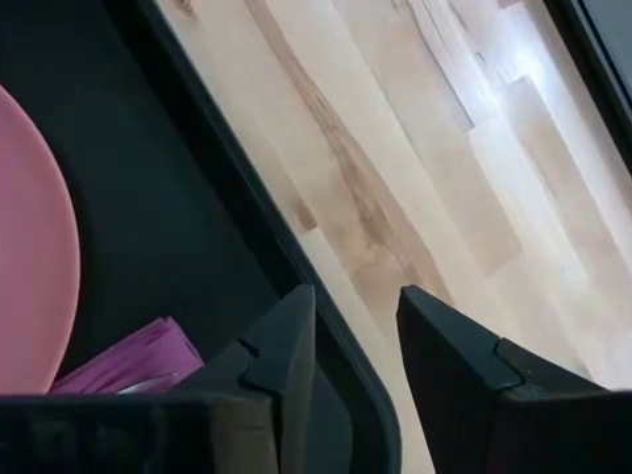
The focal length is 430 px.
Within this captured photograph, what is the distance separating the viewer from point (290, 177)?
26.1 centimetres

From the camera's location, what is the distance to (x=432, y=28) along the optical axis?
0.308 m

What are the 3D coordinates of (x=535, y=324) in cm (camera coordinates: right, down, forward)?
(16.1, 6.4, 30.9)

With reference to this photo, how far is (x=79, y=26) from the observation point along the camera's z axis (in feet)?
0.751

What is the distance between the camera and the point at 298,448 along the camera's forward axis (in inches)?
3.08

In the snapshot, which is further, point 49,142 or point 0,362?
point 49,142

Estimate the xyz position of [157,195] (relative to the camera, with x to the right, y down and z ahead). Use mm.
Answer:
(-85, -22, 232)

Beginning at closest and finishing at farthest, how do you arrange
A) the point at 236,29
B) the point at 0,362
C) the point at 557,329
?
1. the point at 0,362
2. the point at 236,29
3. the point at 557,329

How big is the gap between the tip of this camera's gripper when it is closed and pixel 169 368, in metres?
0.143

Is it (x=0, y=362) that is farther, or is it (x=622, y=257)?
(x=622, y=257)

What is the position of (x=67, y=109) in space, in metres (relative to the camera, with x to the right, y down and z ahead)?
(-0.128, -0.066, 0.223)

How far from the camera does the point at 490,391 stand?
0.062 meters

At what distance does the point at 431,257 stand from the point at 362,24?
0.165 meters

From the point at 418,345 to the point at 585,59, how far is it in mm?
369

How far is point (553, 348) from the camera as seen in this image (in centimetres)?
31.2

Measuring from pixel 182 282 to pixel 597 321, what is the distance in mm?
312

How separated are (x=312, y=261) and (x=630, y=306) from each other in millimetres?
276

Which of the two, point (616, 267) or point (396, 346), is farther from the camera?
point (616, 267)

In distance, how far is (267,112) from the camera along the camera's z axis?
0.261 metres

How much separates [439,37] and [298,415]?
30.9 centimetres

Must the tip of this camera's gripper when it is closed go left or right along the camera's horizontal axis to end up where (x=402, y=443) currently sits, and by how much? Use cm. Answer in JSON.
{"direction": "right", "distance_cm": 4.1}

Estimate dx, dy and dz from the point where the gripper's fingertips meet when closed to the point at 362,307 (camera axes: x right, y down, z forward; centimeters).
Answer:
(1.6, 2.5, 15.8)

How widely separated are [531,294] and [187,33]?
11.43 inches

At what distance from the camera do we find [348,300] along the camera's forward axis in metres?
0.264

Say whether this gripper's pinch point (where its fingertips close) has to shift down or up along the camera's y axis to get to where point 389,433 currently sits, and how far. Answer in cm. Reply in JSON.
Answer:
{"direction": "down", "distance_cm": 9.3}

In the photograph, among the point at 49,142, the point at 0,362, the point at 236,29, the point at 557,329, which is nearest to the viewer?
the point at 0,362

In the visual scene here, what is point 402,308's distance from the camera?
10.3cm
